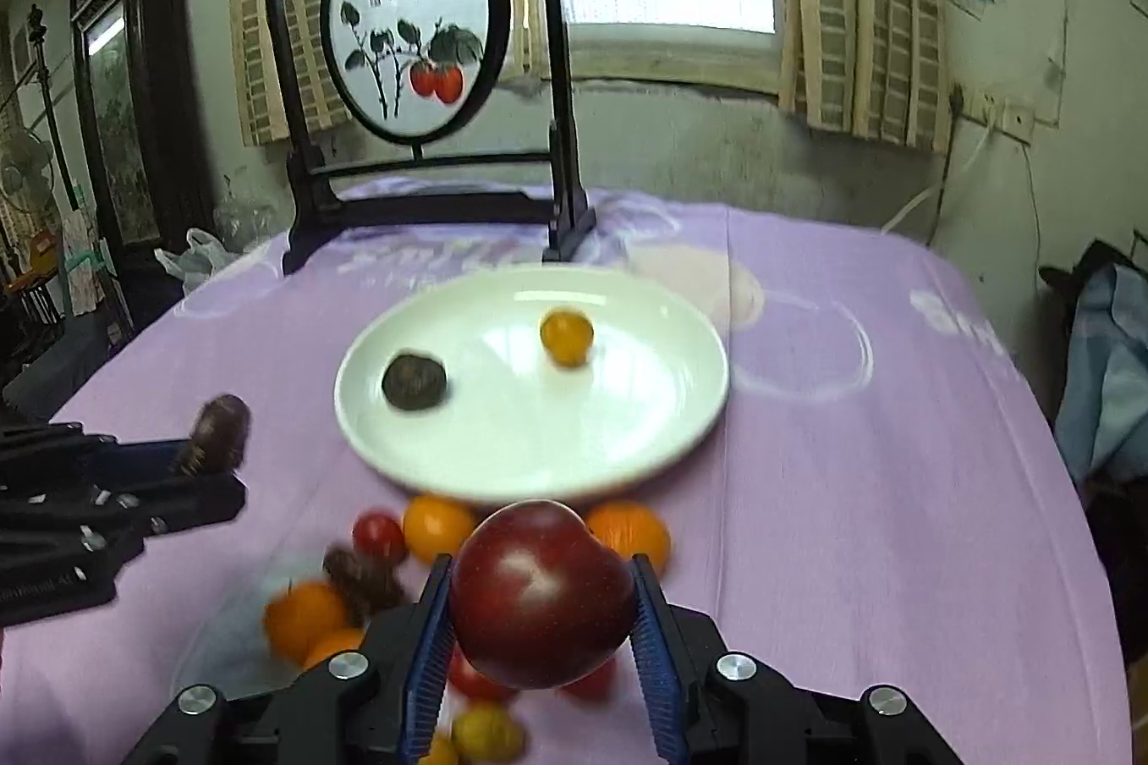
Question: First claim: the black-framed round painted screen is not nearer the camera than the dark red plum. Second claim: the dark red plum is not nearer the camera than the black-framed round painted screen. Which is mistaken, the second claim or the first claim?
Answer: the second claim

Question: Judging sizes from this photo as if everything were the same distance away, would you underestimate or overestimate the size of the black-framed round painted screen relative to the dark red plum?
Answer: underestimate

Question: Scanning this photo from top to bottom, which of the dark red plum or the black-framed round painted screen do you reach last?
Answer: the dark red plum

